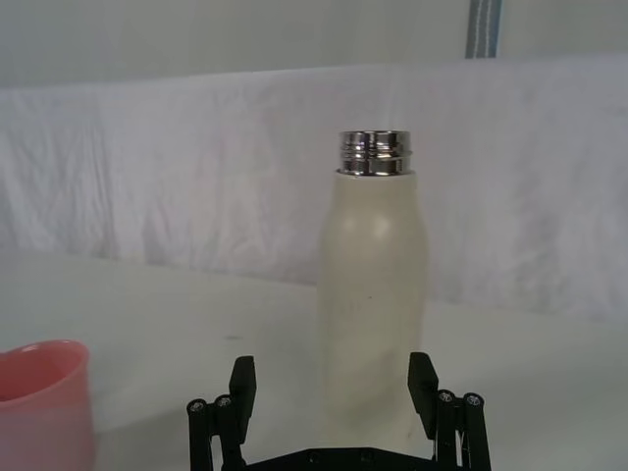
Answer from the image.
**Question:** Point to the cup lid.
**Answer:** No cup lid in view, so I can't say.

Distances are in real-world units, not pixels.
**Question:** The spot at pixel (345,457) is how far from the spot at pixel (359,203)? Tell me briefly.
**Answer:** Approximately 12.2 centimeters.

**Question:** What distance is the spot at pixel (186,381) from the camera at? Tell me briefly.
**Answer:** It's 36.6 centimeters away.

